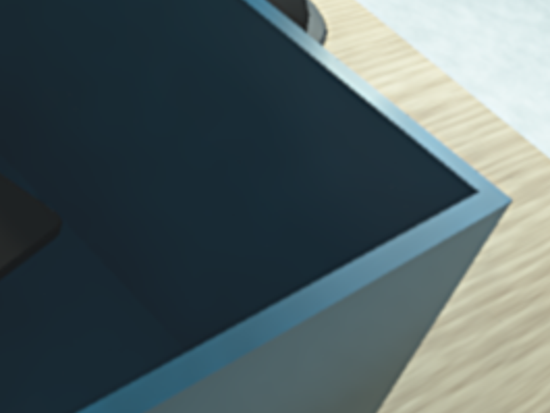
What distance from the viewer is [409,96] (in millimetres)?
915

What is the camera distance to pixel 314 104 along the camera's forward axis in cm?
50.2

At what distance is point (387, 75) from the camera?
92.8cm

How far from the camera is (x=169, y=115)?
57.4 cm
